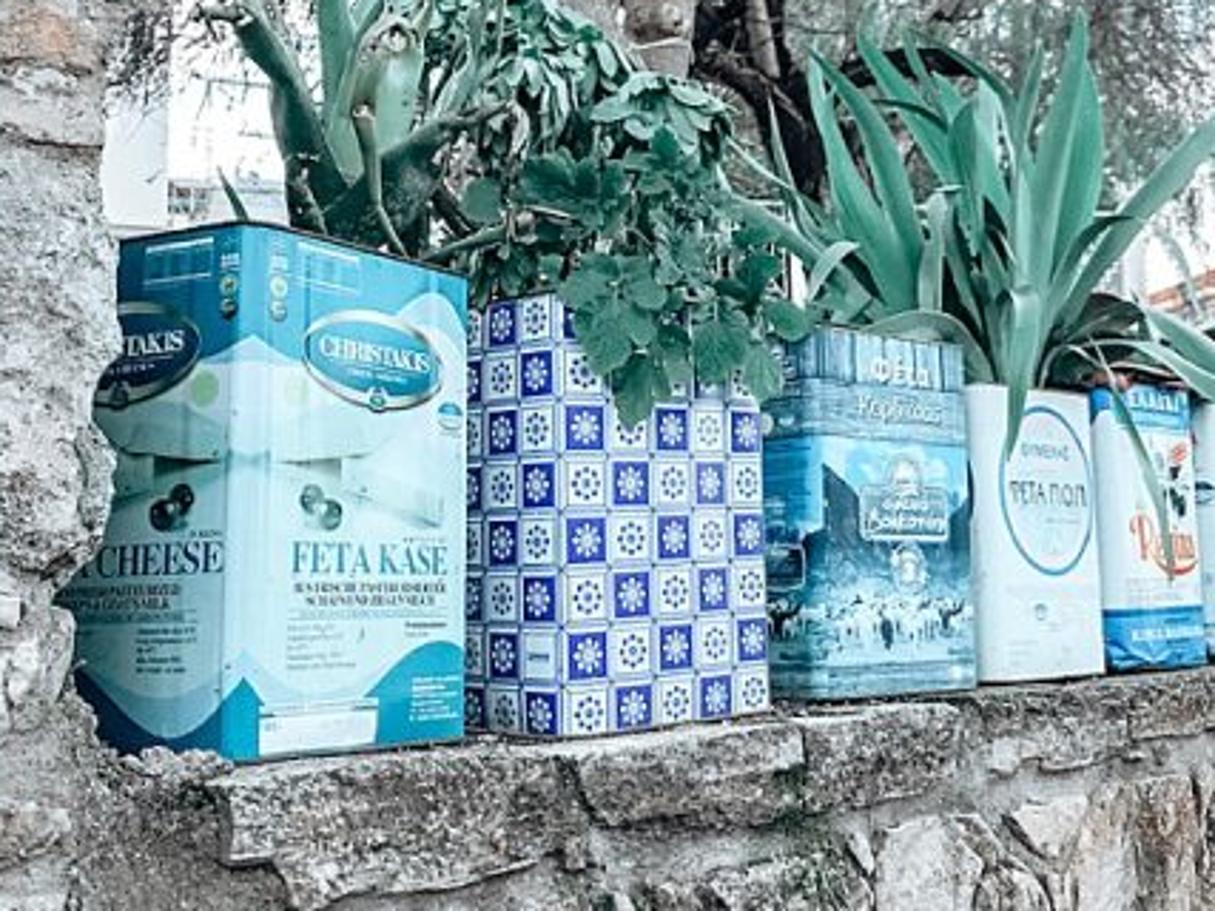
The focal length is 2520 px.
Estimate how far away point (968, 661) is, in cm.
214.7
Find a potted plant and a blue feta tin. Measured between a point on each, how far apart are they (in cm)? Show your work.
Potted plant: pixel (561, 325), depth ≈ 185.6 cm
Blue feta tin: pixel (604, 542), depth ≈ 184.0 cm
Gap across the image ≈ 16.2 cm
Depth gap = 185.6 - 184.0 = 1.6 cm
Straight-line distance = sqrt(gap across the image^2 + depth gap^2) = sqrt(16.2^2 + 1.6^2) = 16.3 cm
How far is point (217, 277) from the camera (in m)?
1.640
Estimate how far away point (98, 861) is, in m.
1.521
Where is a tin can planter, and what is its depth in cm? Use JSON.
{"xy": [277, 499], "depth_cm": 162.4}
